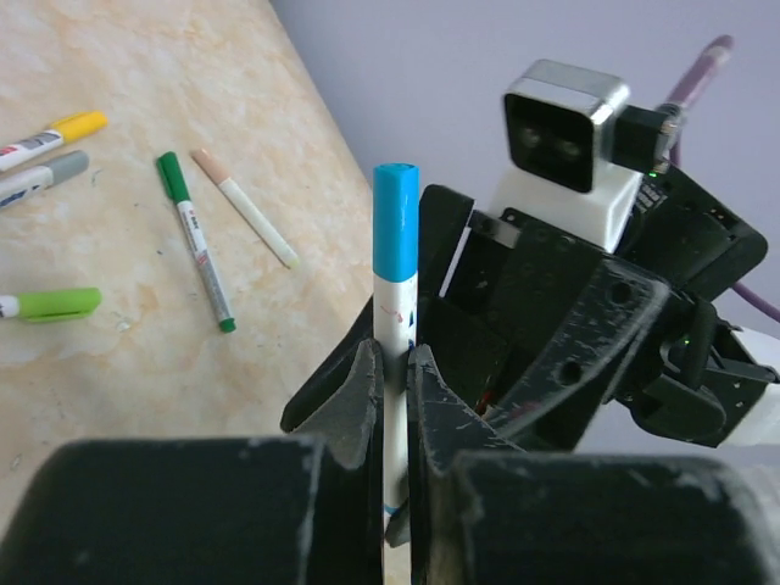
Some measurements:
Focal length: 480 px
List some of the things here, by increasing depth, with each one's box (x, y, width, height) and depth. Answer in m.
green marker: [0, 288, 102, 35]; 0.235 m
gray marker: [0, 150, 89, 61]; 0.264 m
yellow marker: [0, 111, 108, 62]; 0.288 m
green marker: [156, 152, 80, 181]; 0.338 m
beige marker: [191, 149, 109, 119]; 0.390 m

